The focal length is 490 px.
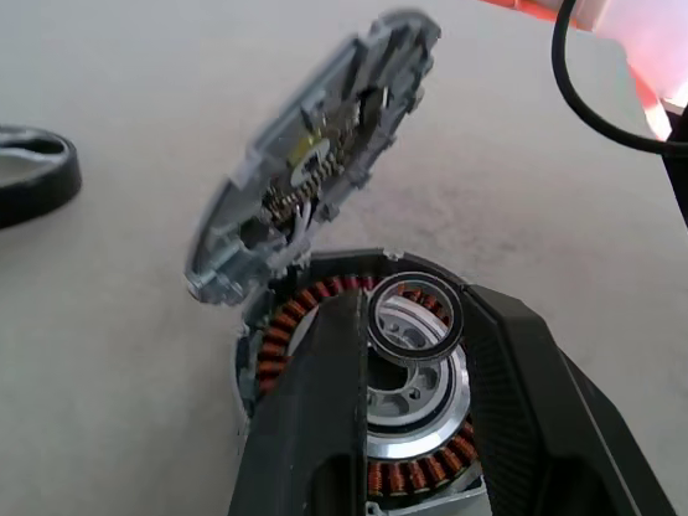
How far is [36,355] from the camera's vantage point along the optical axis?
0.530 feet

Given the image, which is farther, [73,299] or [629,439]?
[73,299]

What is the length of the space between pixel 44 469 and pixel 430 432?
111 mm

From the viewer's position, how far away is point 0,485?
13.4cm

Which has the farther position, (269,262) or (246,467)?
(269,262)

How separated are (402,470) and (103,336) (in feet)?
0.361

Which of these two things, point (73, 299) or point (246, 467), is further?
point (73, 299)

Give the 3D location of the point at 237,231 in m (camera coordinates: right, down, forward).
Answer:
(-0.025, -0.006, 0.115)

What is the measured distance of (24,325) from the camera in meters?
0.168

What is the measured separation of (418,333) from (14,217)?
0.163 m

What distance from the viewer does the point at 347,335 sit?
76mm

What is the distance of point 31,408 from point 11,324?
35mm

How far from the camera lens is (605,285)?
0.749ft

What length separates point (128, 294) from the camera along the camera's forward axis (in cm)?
18.3

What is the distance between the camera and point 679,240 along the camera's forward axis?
265mm

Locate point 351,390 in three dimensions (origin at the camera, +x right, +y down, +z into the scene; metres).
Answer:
(0.001, 0.017, 0.064)

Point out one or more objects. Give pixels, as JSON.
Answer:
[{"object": "table", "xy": [11, 177]}, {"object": "small metal ring", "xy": [417, 282]}]

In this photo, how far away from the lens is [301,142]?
0.118m
